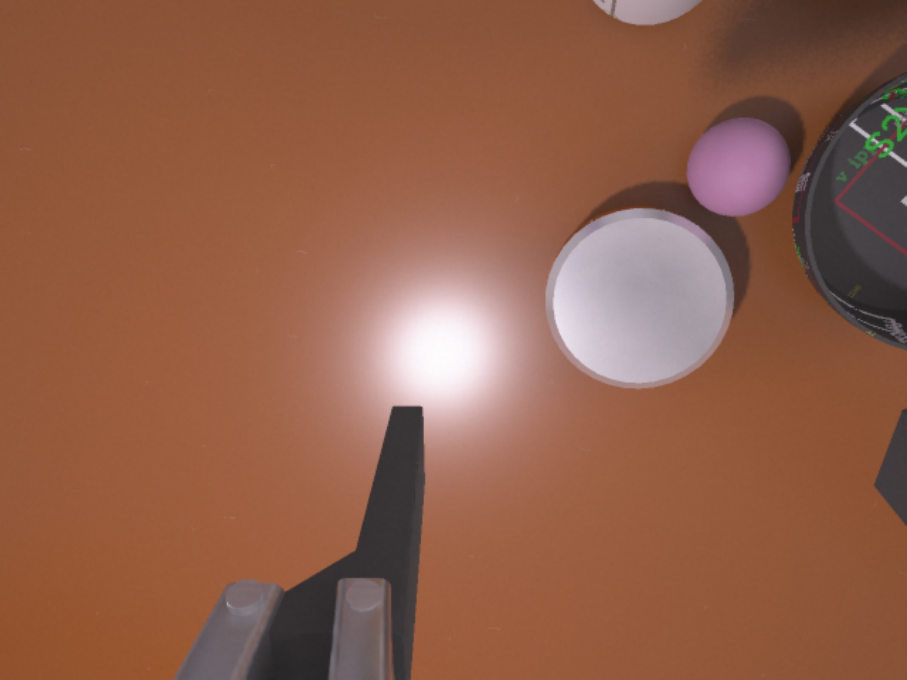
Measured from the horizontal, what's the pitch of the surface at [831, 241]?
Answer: 0°
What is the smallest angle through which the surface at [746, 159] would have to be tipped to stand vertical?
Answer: 81°
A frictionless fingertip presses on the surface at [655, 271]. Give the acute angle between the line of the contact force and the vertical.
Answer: 0°
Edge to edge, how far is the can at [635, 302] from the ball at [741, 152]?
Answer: 9 millimetres
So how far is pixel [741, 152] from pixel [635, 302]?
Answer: 77 millimetres
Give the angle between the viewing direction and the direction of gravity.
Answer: 17°
